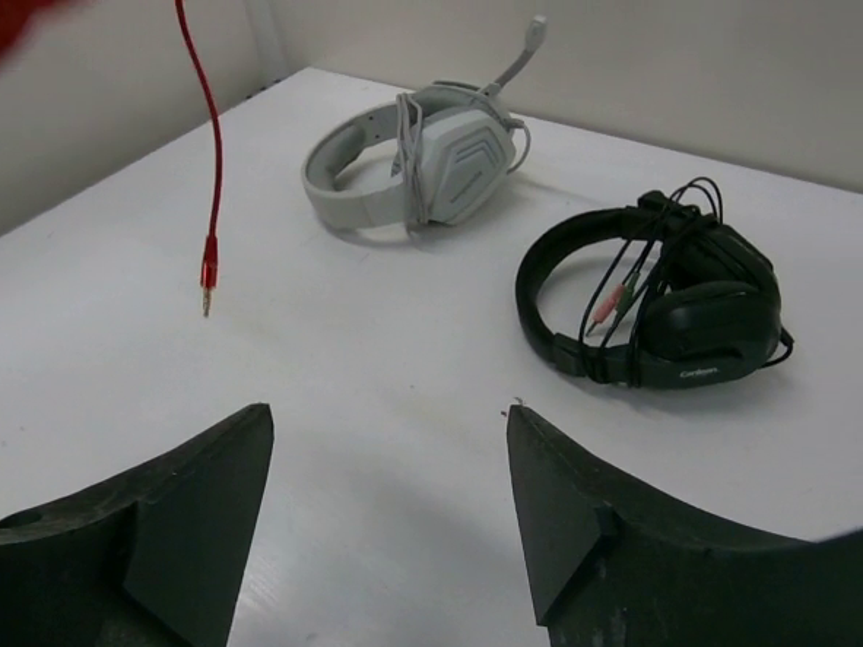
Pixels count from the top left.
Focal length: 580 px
what's the side-to-side gap from the fingers to the boom-mic headset at column 418, row 154
right by 1.2cm
Along the gripper's forward direction, how far do the fingertips have left to the boom-mic headset at column 418, row 154?
36.2cm
